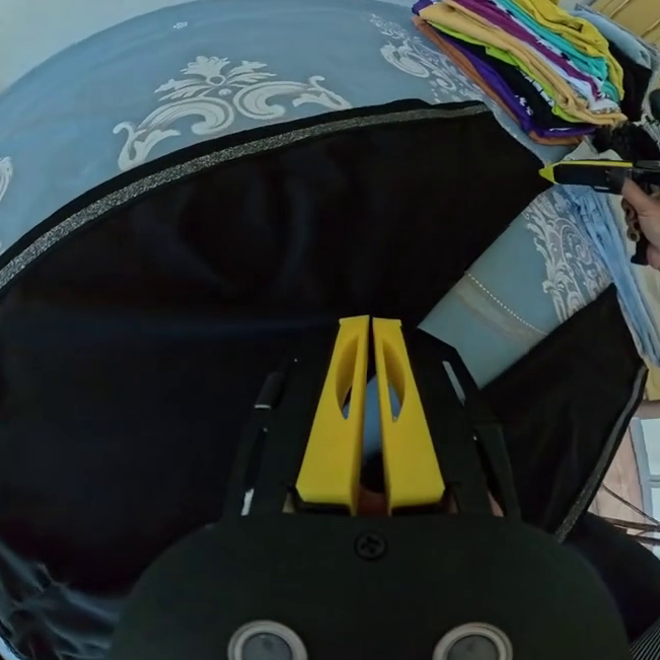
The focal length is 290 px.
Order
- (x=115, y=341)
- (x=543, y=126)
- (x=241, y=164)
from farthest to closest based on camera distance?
(x=543, y=126)
(x=241, y=164)
(x=115, y=341)

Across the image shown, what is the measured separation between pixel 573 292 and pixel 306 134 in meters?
0.36

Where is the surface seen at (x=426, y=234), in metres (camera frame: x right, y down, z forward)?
(0.084, -0.086, 0.237)

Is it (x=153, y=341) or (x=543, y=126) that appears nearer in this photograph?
(x=153, y=341)

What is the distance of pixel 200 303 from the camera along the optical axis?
183 mm

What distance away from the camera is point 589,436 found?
0.22 meters

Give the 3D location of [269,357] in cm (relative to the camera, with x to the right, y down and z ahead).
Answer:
(-4.0, 1.8, 18.6)

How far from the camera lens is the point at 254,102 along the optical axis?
0.751 ft

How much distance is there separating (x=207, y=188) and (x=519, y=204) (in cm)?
34.2

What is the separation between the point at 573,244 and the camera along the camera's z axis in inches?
11.65

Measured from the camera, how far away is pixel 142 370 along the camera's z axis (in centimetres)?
16.5

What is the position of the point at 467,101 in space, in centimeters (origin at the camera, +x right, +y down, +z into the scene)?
(19.5, -34.9, 31.4)

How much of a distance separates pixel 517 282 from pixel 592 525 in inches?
12.98

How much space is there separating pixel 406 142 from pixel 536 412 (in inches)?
12.03

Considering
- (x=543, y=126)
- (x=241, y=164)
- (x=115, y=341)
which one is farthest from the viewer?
(x=543, y=126)

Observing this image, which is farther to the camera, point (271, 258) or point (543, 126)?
point (543, 126)

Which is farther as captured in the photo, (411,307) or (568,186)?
(568,186)

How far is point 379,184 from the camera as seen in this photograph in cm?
23.7

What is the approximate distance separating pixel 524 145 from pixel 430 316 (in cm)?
37.5

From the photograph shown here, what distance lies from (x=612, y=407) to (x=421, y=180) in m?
0.37

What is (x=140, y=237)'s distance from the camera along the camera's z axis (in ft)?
0.59

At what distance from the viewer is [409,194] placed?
0.24 meters

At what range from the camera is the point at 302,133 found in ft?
0.76
